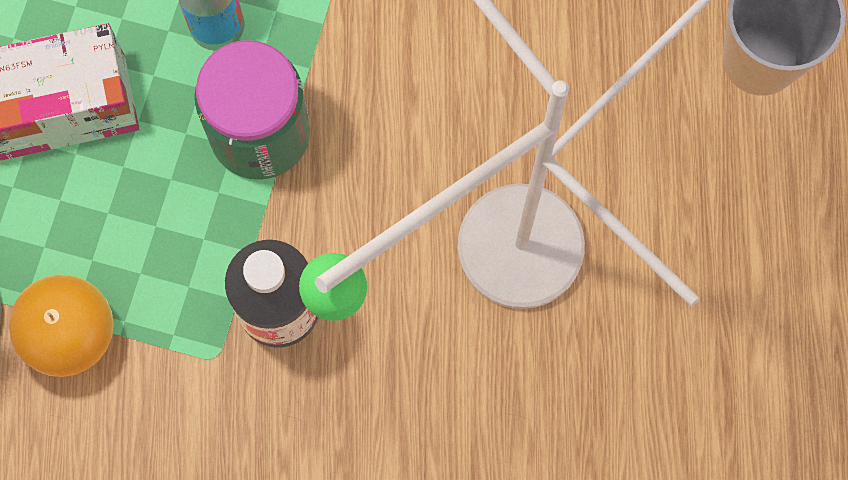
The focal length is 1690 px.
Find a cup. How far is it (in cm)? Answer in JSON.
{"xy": [778, 41], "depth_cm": 123.8}
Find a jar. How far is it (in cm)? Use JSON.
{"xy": [253, 109], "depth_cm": 130.1}
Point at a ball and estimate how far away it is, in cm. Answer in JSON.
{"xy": [337, 296], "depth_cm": 96.9}
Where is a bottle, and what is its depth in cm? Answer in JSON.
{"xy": [269, 293], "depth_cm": 126.3}
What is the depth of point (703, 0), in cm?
110.9
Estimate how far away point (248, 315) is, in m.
1.281
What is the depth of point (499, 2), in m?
1.450
